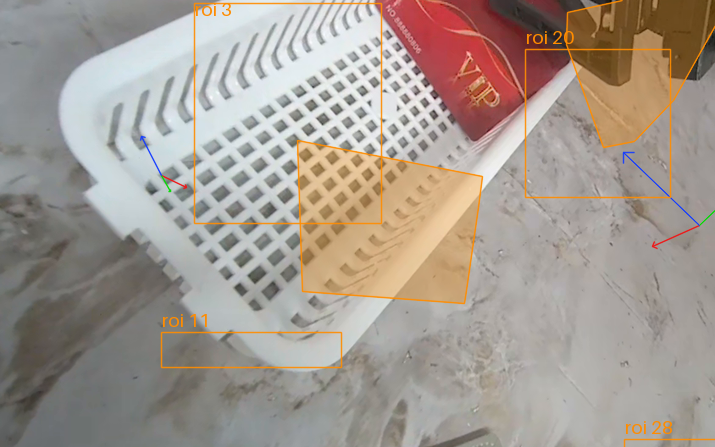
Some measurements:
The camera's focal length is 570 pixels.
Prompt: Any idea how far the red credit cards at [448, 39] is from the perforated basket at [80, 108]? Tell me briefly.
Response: 17.6cm

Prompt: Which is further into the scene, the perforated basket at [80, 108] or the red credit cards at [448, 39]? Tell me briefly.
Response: The red credit cards, by depth.

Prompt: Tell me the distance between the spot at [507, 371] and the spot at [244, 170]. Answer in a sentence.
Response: They're about 14.1cm apart.

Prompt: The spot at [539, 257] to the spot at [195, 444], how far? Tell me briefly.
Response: Somewhere around 18.4cm.

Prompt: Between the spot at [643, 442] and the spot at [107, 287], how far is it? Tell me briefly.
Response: roughly 25.9cm

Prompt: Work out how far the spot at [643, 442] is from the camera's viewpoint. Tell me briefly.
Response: Maybe 28.1cm.

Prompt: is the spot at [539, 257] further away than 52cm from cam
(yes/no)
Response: no

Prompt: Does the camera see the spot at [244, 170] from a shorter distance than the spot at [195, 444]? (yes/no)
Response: no

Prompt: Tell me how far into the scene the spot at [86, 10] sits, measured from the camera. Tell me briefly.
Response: About 22.1cm.

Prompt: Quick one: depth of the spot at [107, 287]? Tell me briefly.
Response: Approximately 19.2cm.

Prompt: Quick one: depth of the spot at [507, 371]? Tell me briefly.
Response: 25.6cm.

